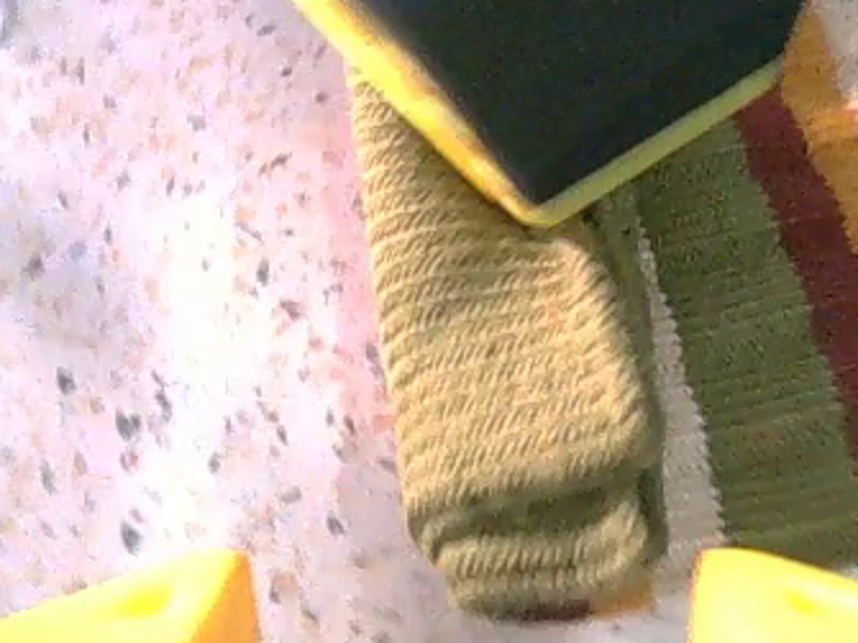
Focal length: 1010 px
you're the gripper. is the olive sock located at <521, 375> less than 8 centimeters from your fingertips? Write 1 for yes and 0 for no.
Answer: 1
